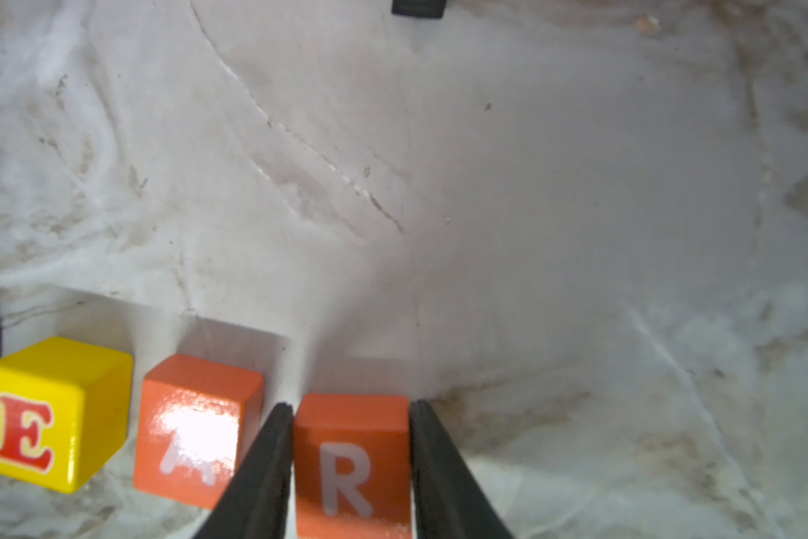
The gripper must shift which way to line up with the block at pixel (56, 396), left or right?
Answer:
Left.
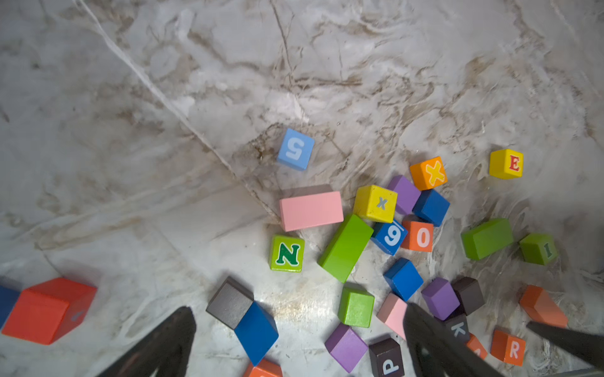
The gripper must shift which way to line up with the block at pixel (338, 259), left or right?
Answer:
Right.
